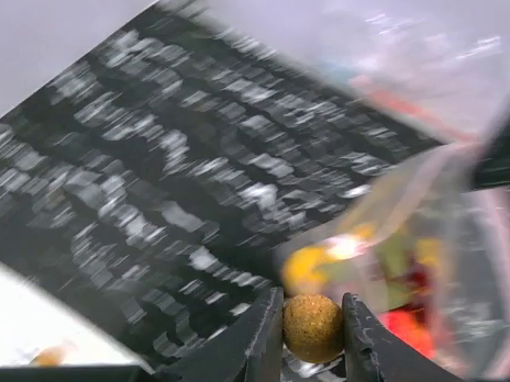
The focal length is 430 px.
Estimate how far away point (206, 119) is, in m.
0.631
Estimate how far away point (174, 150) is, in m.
0.596
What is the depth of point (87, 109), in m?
0.600
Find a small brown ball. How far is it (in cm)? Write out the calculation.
Position in the image: (312, 319)
Endpoints: (313, 295), (313, 362)
Size in pixels = 362 - 295 = 67 px
Real size ≈ 2.2 cm
Distance = focal length × real size / size in pixels = 430 × 2.2 / 67 = 14.1 cm
